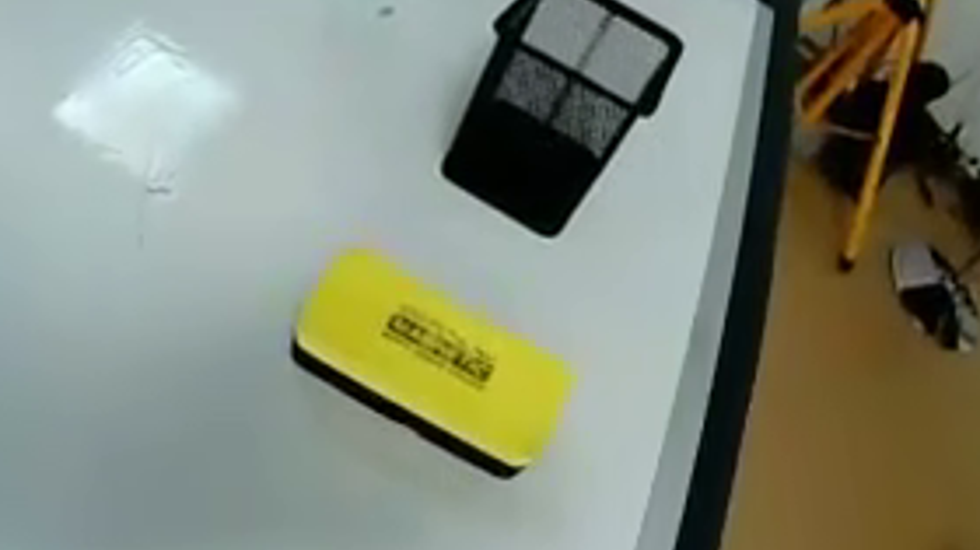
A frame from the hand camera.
1. Tell me how long the yellow eraser is, end to end. I need it in centimeters. Roughly is fine. Answer in a sentence.
It comes to about 11 cm.
